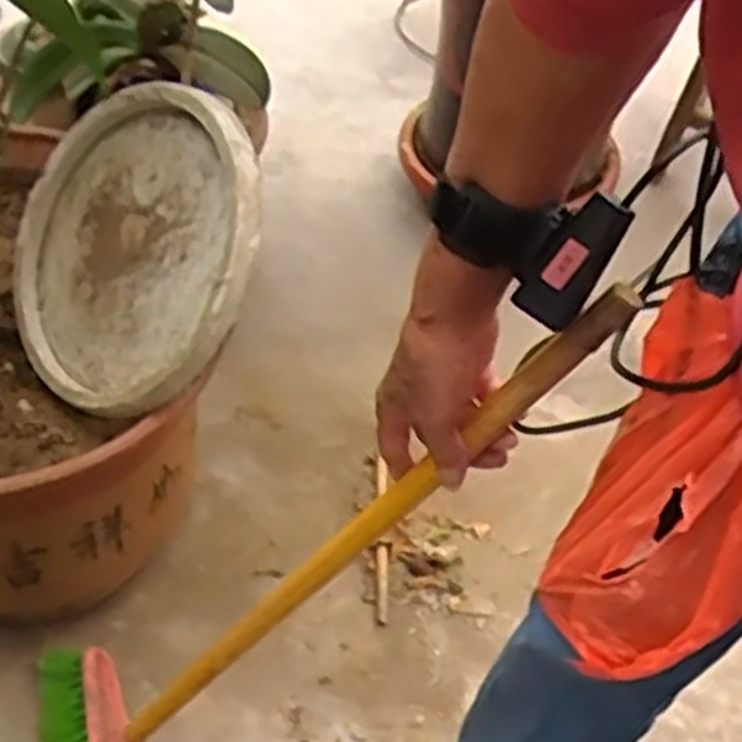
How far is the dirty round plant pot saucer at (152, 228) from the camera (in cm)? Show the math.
Edge pixels: (138, 85), (138, 416)
True span ≈ 28.9 cm
Apparent span = 416 - 85 = 331 px
Focal length ≈ 960 px
Depth = focal length · true span / apparent span = 960 · 28.9 / 331 = 83.8 cm
